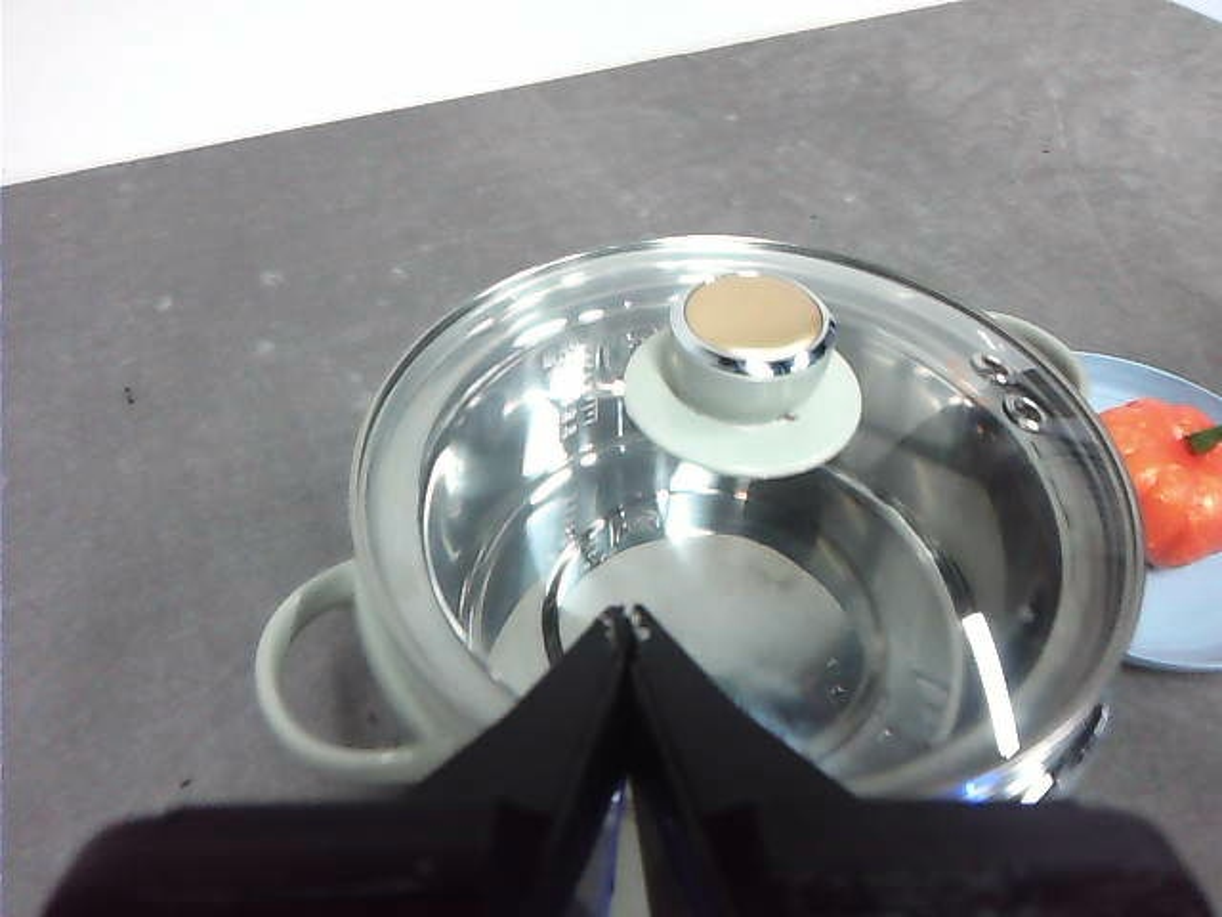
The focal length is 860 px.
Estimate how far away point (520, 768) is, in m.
0.084
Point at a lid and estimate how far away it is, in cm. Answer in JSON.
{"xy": [913, 602], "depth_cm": 35.3}
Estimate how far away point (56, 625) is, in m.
0.390
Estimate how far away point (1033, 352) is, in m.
0.317
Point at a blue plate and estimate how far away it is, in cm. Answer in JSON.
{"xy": [1177, 635], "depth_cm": 39.1}
